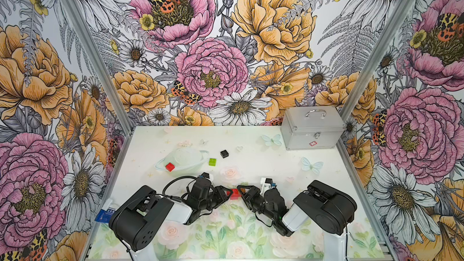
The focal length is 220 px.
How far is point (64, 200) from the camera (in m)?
0.773
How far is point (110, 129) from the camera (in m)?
1.090
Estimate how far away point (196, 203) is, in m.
0.759
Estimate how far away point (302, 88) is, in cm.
108.0
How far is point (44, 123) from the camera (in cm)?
68.1
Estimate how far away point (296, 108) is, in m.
1.171
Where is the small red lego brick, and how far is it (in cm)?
(170, 166), 106.6 cm
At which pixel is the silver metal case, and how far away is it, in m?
(312, 127), 1.053 m
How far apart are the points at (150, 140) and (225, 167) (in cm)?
45.3
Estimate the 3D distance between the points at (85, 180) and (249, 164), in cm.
71.6
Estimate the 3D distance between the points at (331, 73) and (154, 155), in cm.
95.1
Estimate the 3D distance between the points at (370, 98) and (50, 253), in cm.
138.9
